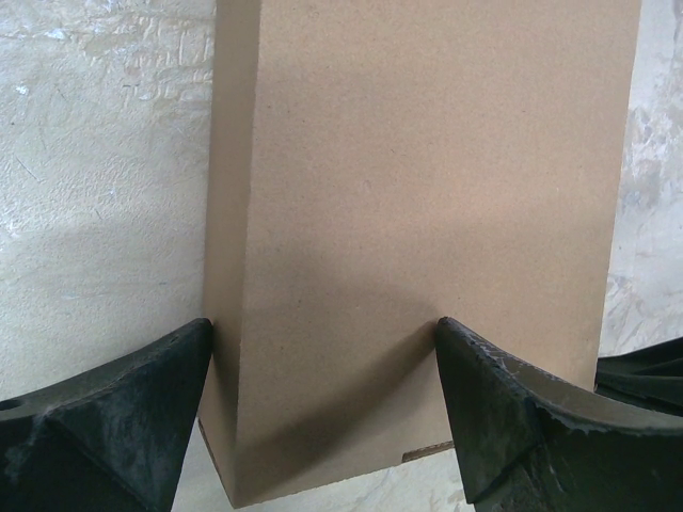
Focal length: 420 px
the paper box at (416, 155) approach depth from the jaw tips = 0.04 m
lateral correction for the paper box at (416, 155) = right
